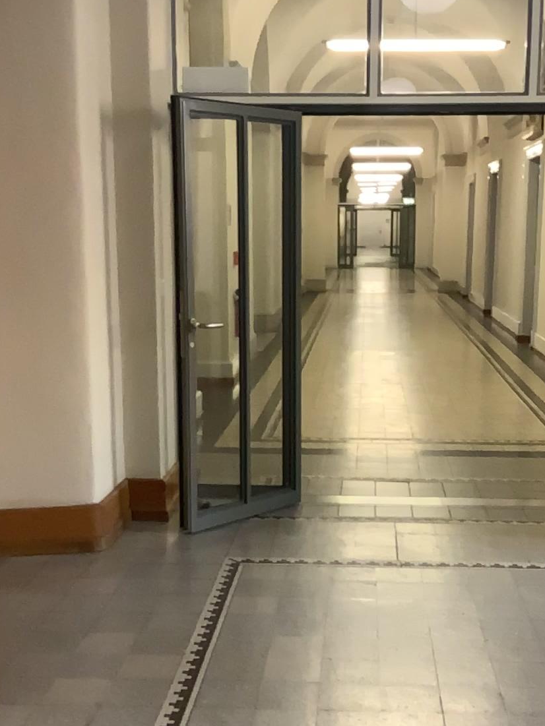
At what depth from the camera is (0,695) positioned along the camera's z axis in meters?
3.43

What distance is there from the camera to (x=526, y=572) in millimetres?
4533

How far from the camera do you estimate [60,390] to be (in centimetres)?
491

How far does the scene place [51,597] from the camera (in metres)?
4.32

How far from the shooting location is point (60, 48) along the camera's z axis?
4679 mm

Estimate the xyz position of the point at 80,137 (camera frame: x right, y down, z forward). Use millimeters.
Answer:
(-870, -1024, 4871)

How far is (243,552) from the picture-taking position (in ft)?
15.8

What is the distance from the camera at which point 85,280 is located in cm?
494

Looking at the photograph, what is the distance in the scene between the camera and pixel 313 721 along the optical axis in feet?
10.6

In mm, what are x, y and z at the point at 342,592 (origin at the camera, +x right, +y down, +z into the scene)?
(291, 950, 4331)

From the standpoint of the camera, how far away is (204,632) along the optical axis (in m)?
3.93
